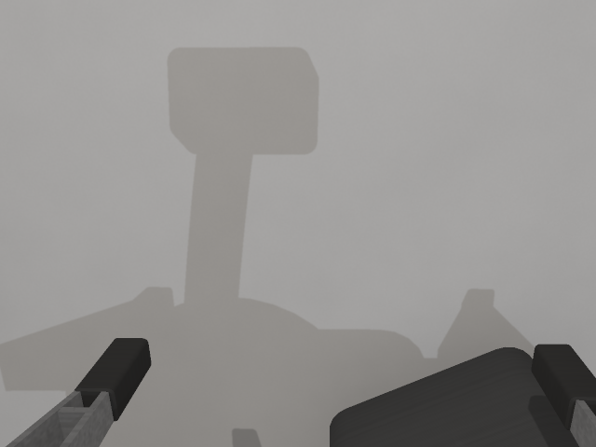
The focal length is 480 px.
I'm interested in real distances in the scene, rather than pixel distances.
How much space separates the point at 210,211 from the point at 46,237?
0.210ft

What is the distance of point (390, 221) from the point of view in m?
0.177

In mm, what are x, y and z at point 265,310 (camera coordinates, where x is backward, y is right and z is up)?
(-191, -13, -34)

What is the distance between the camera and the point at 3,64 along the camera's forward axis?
0.170m

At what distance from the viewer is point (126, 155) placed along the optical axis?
0.579 feet

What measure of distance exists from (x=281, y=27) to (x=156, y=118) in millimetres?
53

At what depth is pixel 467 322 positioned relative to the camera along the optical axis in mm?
187

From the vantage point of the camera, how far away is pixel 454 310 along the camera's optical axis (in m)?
0.186

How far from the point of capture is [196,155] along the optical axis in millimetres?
175

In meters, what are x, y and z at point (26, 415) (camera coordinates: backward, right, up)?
(-0.213, -0.116, -0.082)

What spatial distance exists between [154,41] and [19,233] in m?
0.089

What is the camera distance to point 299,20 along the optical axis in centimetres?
15.9

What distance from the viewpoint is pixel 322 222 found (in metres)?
0.179

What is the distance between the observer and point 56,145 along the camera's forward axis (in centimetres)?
17.7

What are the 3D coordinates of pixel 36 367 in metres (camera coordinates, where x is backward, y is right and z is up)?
(-0.206, -0.107, -0.059)
